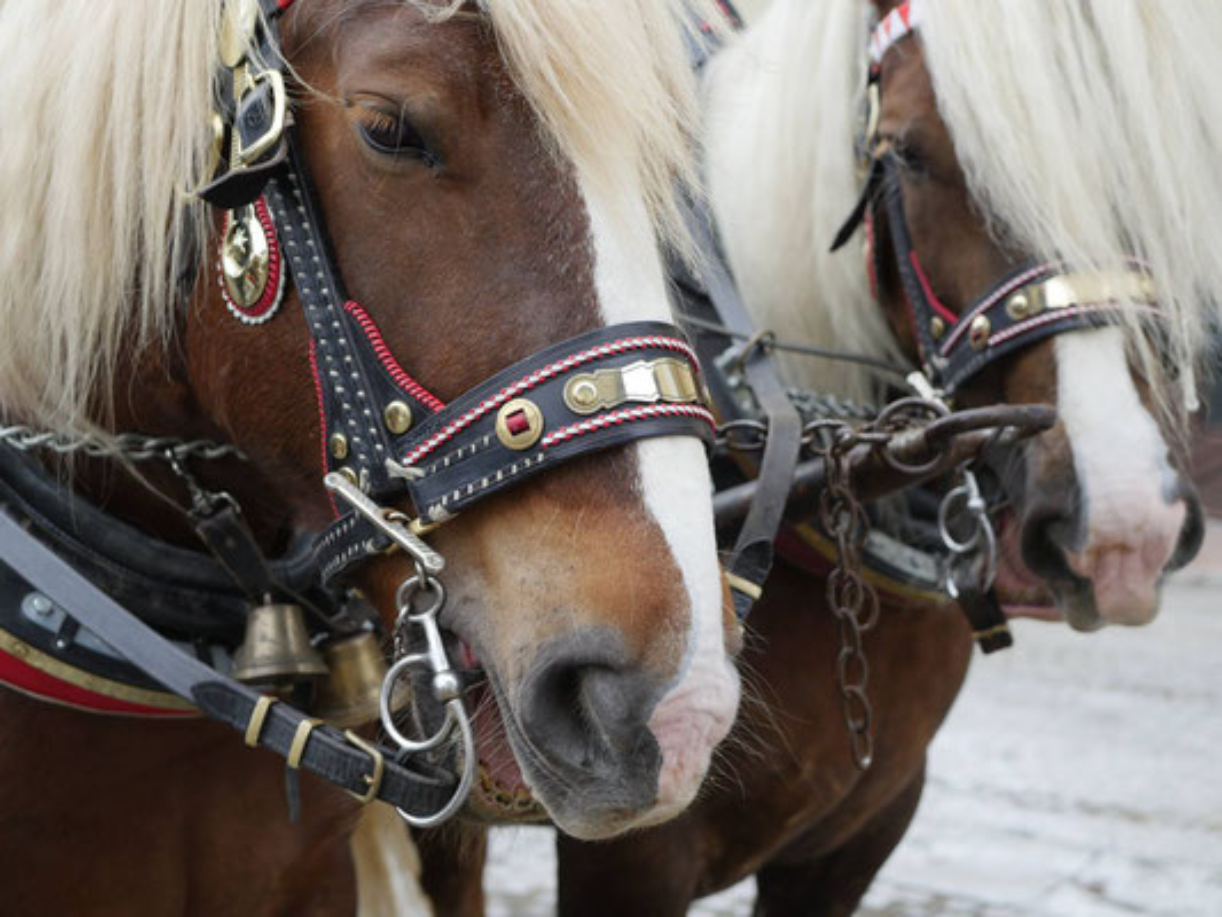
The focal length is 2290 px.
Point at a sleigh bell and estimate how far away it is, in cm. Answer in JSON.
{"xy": [351, 682], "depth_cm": 160.8}
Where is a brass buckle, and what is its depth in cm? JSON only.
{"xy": [276, 118], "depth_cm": 132.3}
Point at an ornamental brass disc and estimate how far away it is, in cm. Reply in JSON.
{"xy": [246, 257], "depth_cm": 136.9}
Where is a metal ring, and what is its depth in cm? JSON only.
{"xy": [390, 718], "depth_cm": 136.3}
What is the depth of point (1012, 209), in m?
1.816
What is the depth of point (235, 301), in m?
1.380
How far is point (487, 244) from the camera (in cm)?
130.3
